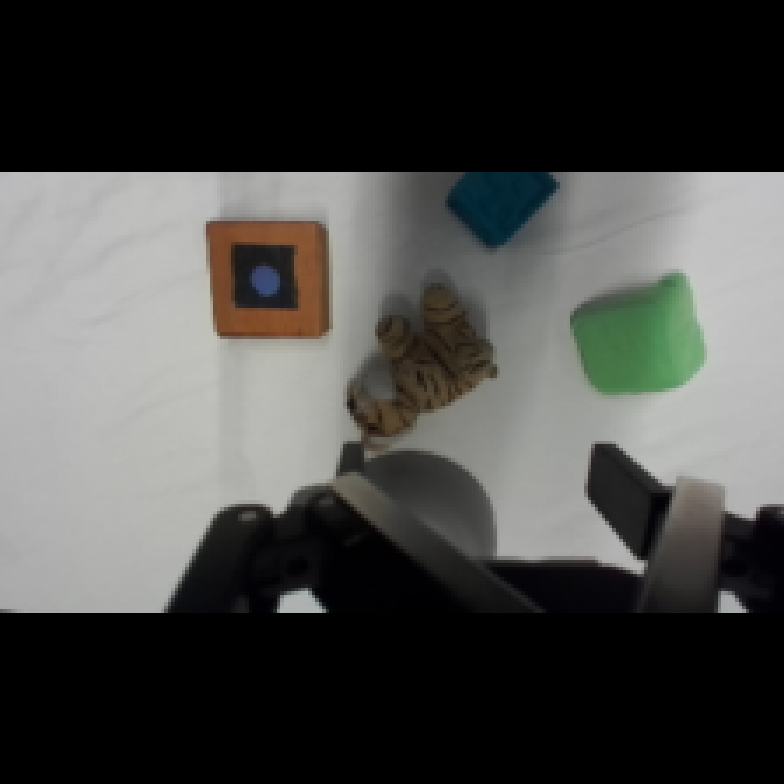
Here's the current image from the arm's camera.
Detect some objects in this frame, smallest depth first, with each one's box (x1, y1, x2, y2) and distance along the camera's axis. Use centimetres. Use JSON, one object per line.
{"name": "tiger plush toy", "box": [346, 287, 497, 452], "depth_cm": 31.3}
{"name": "orange wooden block", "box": [206, 220, 329, 340], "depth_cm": 33.9}
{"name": "green block", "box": [574, 273, 707, 396], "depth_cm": 34.5}

